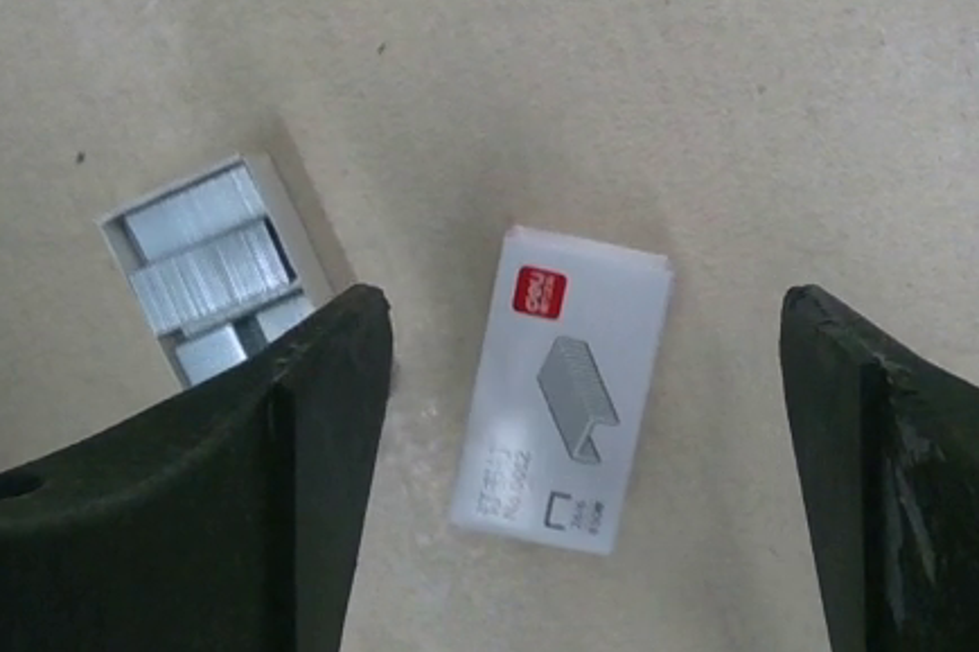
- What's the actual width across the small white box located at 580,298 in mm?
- 29 mm.
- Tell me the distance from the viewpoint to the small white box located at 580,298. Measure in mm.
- 170 mm.
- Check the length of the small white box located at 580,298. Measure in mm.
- 56 mm.
